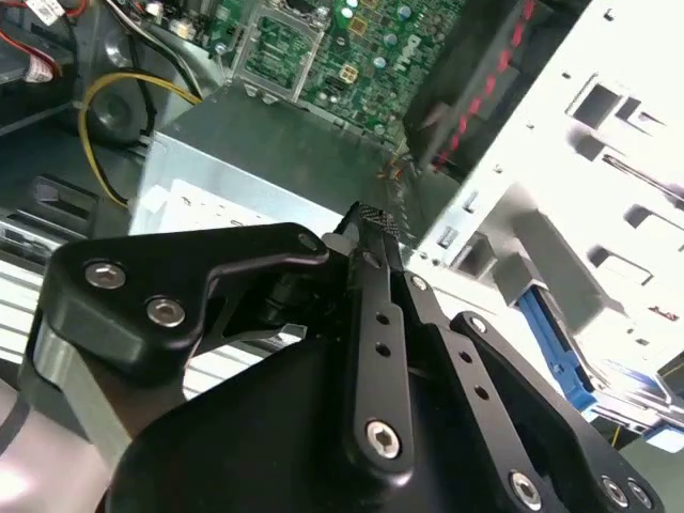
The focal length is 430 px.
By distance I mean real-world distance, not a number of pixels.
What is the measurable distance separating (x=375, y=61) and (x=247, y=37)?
0.094 meters

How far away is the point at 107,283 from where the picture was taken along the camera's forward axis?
7.3cm

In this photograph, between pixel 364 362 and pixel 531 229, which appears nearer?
pixel 364 362

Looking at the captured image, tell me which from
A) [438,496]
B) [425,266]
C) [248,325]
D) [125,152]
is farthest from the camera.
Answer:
[125,152]

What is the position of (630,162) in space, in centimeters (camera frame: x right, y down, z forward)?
(23.7, -7.4, 34.3)

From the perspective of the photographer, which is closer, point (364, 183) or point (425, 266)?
point (425, 266)

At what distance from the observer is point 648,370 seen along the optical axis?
335mm

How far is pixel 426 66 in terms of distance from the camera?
310 mm

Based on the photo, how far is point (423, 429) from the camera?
0.080 meters

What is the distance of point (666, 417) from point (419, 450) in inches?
12.36

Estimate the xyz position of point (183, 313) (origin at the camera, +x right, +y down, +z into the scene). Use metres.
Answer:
(-0.028, 0.011, 0.075)

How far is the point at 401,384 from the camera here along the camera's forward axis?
7.9 cm

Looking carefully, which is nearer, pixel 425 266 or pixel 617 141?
pixel 425 266

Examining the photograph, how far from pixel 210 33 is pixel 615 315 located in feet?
1.089

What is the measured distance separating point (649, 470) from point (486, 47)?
209.8cm

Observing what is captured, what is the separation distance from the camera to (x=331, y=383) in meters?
0.083

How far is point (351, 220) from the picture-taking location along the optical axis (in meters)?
0.164

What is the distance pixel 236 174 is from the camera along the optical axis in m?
0.209

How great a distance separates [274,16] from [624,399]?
35.8 cm

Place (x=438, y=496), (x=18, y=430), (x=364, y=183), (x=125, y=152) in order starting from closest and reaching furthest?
(x=438, y=496) → (x=364, y=183) → (x=125, y=152) → (x=18, y=430)

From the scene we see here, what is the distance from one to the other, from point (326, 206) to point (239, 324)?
0.122 m

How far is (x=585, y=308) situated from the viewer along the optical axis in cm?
27.2

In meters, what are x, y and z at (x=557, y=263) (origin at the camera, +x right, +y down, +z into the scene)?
(0.165, 0.008, 0.321)
